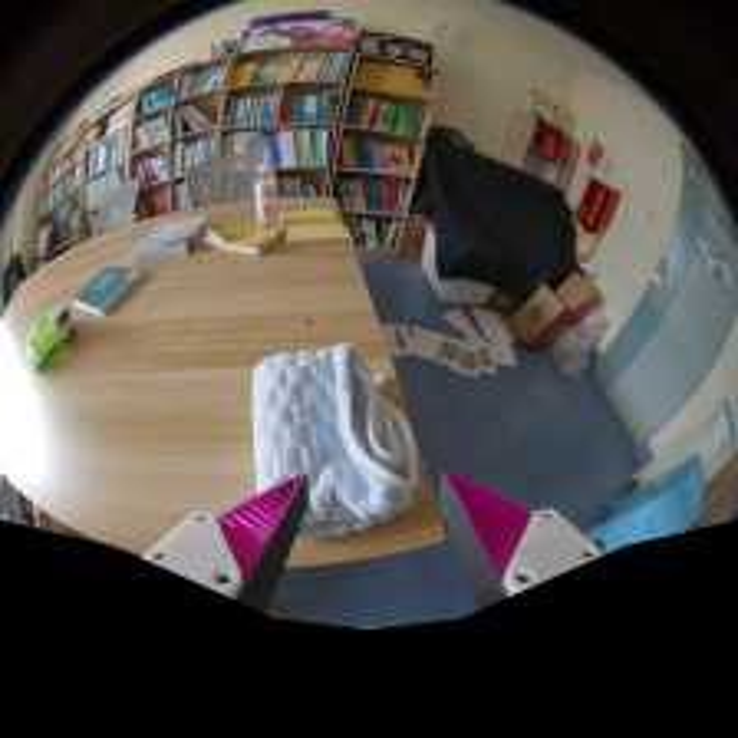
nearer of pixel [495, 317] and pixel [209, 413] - pixel [209, 413]
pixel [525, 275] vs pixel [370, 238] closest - pixel [525, 275]
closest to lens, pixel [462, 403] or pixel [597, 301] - pixel [462, 403]
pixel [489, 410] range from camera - 1.28 meters
